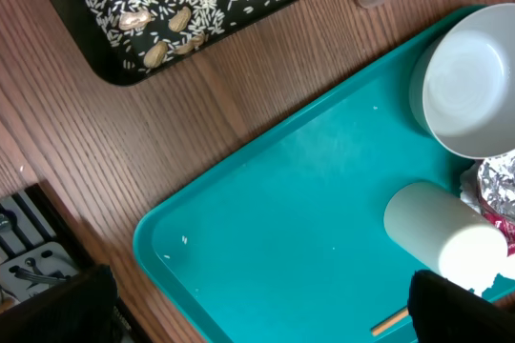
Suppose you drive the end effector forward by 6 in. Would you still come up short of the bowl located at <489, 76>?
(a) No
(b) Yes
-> b
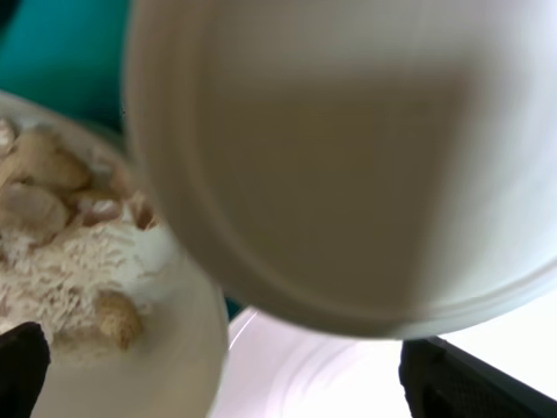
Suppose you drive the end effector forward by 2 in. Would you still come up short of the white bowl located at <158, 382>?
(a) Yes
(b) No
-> b
